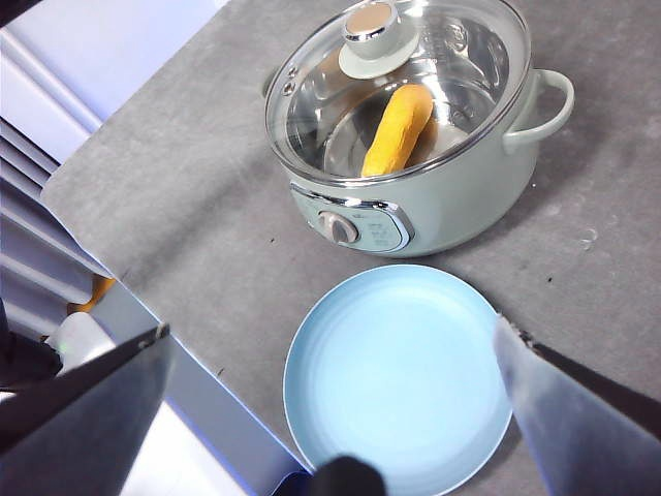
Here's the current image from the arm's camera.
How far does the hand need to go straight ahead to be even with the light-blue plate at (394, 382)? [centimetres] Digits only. 22.1
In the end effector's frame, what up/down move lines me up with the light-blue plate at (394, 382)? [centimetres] down: 18.6
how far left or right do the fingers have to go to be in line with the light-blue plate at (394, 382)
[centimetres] right: 4.9
